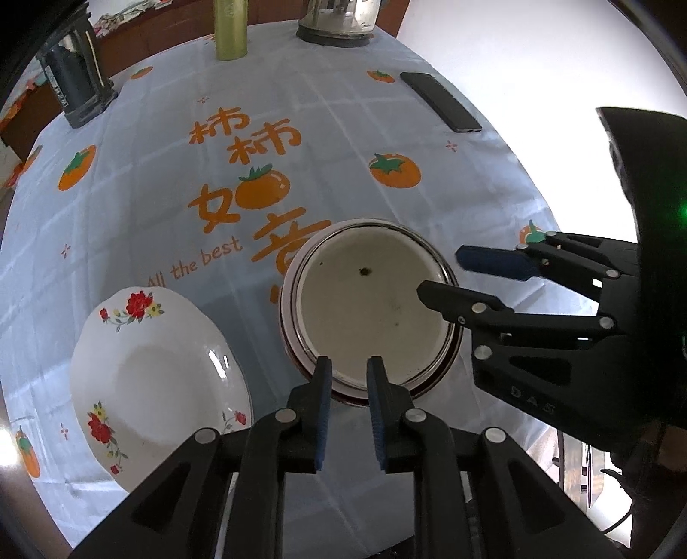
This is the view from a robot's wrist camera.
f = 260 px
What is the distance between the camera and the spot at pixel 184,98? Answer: 25 centimeters
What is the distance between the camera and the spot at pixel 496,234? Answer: 28 centimeters
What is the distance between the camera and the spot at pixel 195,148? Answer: 24 centimeters
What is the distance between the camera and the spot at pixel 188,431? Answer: 16 centimeters
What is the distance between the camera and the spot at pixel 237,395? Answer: 16 centimeters
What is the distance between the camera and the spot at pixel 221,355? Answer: 16 centimeters
